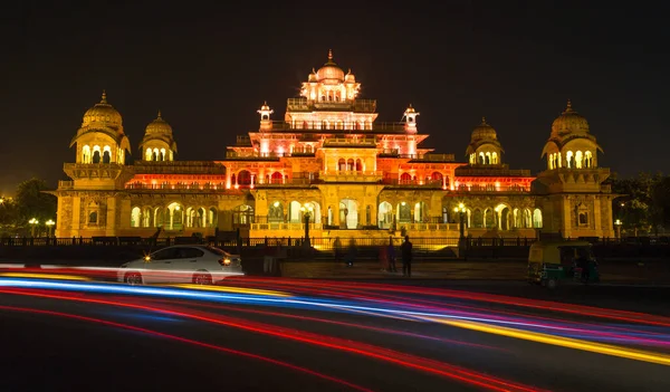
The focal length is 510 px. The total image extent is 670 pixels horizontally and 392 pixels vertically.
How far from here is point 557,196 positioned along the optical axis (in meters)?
59.3

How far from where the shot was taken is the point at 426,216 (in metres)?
54.6

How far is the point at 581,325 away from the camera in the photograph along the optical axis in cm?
1069

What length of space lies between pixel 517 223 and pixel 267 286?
5133 centimetres

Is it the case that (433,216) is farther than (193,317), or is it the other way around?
(433,216)

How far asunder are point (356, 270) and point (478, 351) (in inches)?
657

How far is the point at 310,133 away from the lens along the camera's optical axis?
5841 cm

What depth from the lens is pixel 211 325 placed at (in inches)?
405

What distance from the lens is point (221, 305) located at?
504 inches

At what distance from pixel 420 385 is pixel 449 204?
182 ft

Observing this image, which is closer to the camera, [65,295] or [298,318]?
[298,318]

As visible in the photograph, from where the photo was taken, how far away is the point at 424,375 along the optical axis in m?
6.90

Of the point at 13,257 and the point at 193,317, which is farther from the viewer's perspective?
the point at 13,257

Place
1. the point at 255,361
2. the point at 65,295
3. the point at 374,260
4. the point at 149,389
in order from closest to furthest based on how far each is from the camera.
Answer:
the point at 149,389
the point at 255,361
the point at 65,295
the point at 374,260

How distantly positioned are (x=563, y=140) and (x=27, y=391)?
203 feet

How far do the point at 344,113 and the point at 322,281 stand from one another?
1709 inches

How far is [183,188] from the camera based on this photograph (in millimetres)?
59094

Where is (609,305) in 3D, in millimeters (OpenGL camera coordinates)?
(7529, -3006, -13992)

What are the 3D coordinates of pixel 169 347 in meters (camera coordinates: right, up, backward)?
(-2.75, -2.52, -8.46)

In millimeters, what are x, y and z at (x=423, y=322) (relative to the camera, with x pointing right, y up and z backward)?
(1926, -2738, -11055)

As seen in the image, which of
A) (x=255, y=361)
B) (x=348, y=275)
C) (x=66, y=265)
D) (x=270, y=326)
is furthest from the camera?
(x=66, y=265)

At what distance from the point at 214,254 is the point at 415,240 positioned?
28.2 meters

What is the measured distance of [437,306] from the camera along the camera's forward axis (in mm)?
13312
